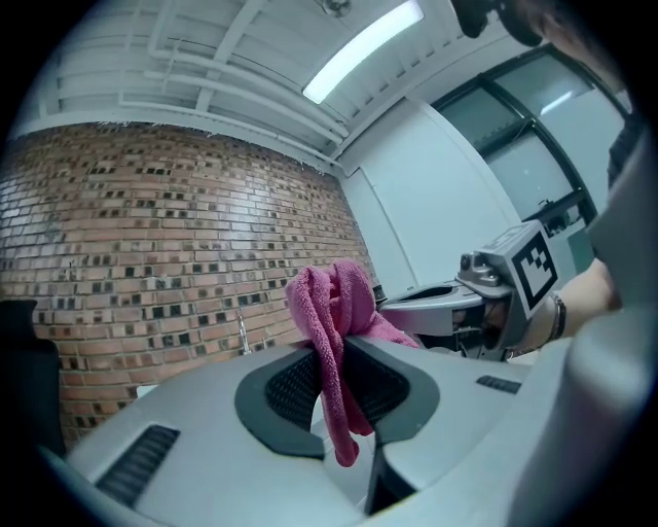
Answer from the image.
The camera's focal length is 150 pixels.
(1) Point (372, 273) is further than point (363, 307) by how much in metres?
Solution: It's 1.50 meters deeper.
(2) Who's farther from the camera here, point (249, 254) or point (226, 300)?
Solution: point (249, 254)
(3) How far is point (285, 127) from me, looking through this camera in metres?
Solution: Close to 1.43 meters.
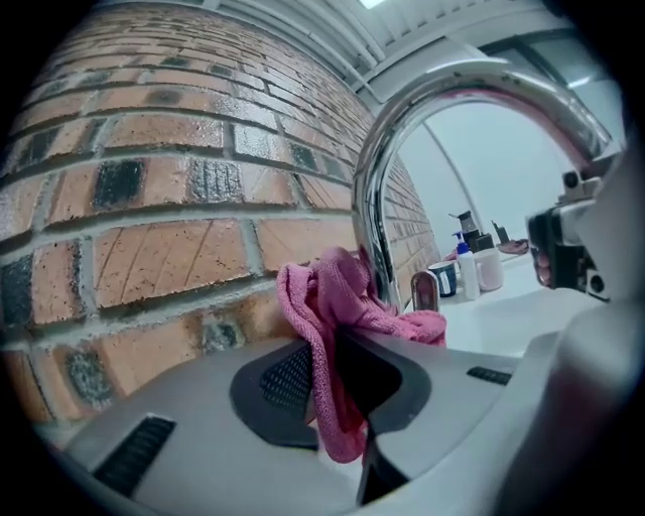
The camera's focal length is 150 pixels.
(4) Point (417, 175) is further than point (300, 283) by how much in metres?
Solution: It's 1.02 meters deeper.
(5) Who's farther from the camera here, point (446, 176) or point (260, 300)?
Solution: point (446, 176)
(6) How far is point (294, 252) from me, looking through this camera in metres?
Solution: Close to 0.14 meters.
